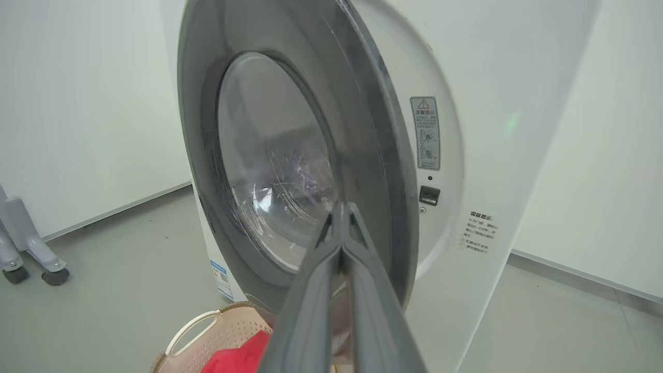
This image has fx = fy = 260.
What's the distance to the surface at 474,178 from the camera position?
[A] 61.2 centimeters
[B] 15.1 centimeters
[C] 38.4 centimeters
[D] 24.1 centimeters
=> [D]
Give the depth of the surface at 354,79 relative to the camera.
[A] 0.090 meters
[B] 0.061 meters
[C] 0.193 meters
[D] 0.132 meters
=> [D]
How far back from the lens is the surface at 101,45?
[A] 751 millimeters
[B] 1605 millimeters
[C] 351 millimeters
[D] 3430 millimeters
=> [A]
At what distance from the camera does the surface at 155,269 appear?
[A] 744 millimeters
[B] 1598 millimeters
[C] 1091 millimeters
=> [A]
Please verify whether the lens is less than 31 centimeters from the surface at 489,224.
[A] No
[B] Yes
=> [B]
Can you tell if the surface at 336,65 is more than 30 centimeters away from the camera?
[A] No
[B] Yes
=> [A]
